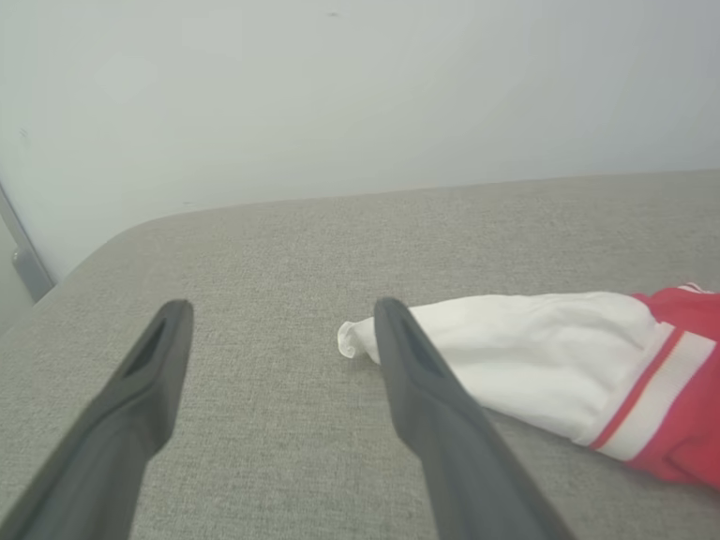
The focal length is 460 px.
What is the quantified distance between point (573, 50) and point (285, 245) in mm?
437

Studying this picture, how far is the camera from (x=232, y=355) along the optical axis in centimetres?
28.2

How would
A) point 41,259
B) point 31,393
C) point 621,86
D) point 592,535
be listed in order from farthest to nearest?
point 41,259 > point 621,86 > point 31,393 > point 592,535

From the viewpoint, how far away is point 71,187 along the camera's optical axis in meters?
0.73

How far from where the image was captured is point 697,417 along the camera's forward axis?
183mm

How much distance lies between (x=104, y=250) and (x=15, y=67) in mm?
402

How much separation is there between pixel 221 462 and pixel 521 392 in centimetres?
14.6

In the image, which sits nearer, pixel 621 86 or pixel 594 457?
pixel 594 457

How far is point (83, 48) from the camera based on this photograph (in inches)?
23.80

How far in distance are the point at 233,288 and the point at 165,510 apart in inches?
6.90

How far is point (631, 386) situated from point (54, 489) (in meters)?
0.20

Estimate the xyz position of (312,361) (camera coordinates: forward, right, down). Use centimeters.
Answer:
(27.1, -2.9, 5.4)

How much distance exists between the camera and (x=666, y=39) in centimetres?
57.2

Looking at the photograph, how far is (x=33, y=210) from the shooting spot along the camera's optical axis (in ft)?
2.48

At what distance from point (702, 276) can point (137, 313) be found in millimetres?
380

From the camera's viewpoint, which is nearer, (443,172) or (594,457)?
(594,457)

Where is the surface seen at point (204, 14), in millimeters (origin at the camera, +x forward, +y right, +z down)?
(579, -201, -332)

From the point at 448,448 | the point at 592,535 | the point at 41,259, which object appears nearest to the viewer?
the point at 448,448

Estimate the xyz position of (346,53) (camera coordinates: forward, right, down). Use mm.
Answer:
(596, -19, -276)

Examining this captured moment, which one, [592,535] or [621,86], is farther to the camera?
[621,86]

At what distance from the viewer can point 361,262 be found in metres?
0.36

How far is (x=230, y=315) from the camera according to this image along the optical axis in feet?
1.04

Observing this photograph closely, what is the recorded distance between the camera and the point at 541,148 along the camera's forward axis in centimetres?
64.9
